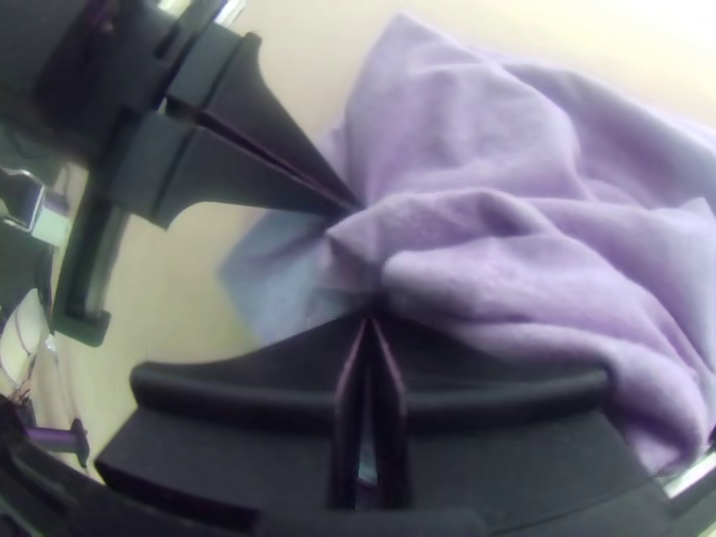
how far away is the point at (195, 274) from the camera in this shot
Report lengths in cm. About 20.6 cm.
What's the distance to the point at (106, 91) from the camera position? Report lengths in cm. Roughly 6.5 cm from the viewpoint.
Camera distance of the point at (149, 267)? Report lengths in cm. It's roughly 23.5 cm from the lens.
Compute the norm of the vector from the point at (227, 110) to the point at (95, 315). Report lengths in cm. Roughly 7.9 cm in a straight line.
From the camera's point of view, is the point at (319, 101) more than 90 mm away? Yes
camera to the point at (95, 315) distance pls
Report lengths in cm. The depth is 8.8 cm.
